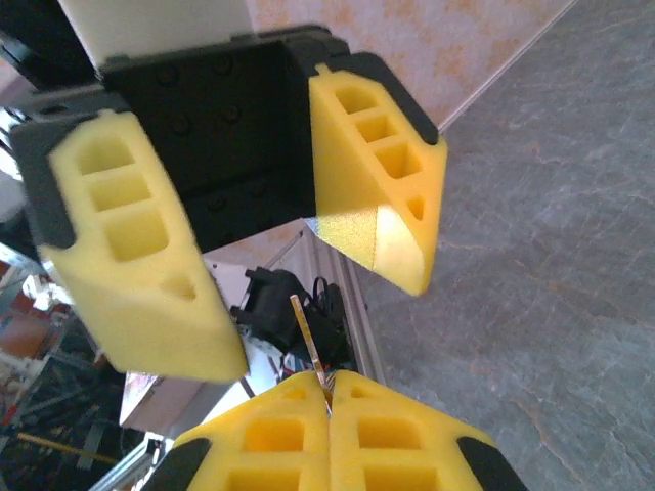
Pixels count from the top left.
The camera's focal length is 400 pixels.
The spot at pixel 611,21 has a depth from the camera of 0.462 metres.
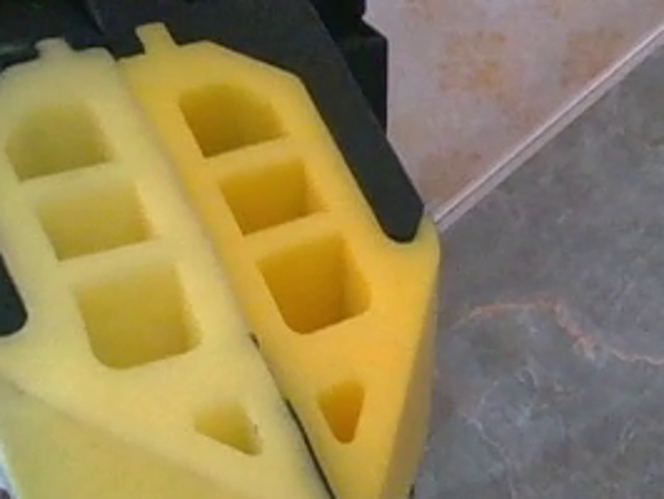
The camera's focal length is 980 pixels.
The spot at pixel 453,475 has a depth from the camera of 0.508 metres.
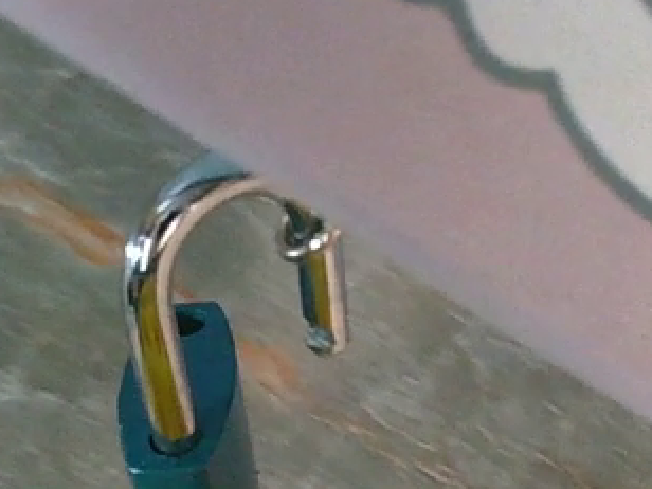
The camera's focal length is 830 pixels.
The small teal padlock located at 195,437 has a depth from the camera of 0.072 metres.
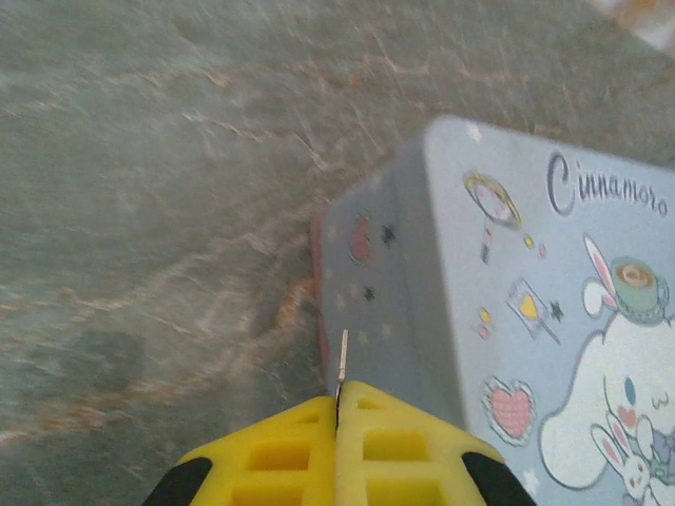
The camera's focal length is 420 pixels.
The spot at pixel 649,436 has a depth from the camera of 0.123 metres.
